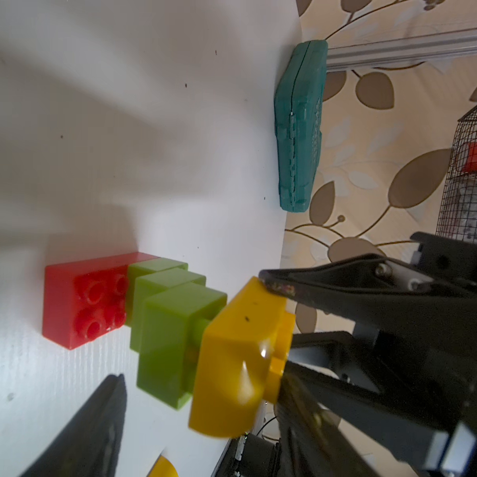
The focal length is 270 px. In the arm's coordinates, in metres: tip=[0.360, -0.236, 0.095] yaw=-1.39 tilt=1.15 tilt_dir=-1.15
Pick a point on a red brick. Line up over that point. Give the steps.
Red brick: pixel (86, 306)
Going straight down, the gripper lands at: (84, 344)
Gap right in the image ~ 0.005 m
Gap up in the image ~ 0.014 m
Image right, in the arm's axes = (cos(yaw), sin(yaw)) = (cos(-1.39), sin(-1.39)) = (0.180, -0.984)
Image up, in the arm's axes = (-sin(yaw), cos(yaw)) = (0.984, 0.180)
Move = gap right * image right + gap up * image up = 0.005 * (0.180, -0.984) + 0.014 * (0.984, 0.180) = (0.015, -0.002) m
Goal = tip + move = (0.360, -0.236) + (0.015, -0.002) = (0.375, -0.238) m
Distance to move = sqrt(0.015**2 + (-0.002)**2) = 0.015 m
Lined up before moving (within 0.02 m)? 0.015 < 0.02, so yes
